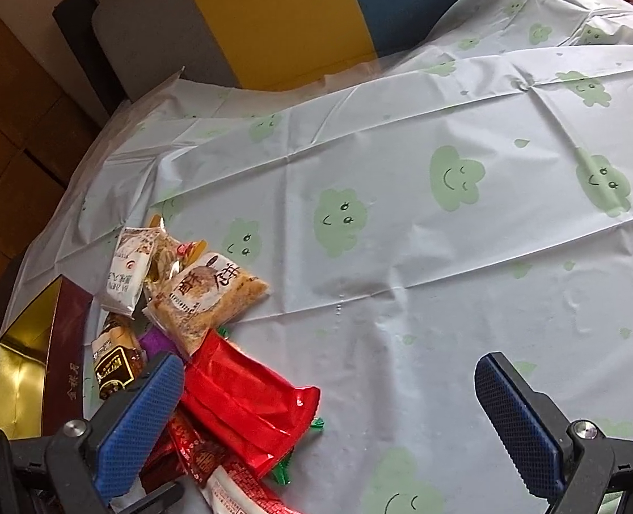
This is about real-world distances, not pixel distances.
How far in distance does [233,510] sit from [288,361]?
0.110 meters

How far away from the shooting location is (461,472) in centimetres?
15.0

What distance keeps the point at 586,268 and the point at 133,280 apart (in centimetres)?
35.1

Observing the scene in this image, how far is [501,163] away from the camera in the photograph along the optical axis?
23.8cm

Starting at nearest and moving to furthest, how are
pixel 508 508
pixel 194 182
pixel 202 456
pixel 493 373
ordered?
1. pixel 493 373
2. pixel 508 508
3. pixel 202 456
4. pixel 194 182

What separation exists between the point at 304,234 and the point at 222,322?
0.316ft

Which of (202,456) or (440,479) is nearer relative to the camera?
(440,479)

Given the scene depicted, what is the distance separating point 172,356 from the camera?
0.333ft

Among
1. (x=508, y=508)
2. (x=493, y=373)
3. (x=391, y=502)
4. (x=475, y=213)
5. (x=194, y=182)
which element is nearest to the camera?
(x=493, y=373)

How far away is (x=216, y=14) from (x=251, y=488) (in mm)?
958

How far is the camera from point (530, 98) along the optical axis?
256mm

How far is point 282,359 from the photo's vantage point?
0.768 ft

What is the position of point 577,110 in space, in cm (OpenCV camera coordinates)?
(23.3, -13.1, 22.7)

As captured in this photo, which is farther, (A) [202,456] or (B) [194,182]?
(B) [194,182]

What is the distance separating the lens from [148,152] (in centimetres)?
52.9

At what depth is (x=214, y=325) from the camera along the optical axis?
0.794 feet

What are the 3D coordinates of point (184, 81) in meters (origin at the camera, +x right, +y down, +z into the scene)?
(-0.347, -0.452, 0.775)

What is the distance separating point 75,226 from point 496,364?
2.135 ft

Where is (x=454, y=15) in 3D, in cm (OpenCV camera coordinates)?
(30.2, -53.8, 59.2)

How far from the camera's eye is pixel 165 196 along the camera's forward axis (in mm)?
391

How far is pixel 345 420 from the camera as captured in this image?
0.195 metres

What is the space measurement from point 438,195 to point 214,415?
0.219m

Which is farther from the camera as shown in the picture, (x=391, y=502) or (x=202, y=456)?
(x=202, y=456)
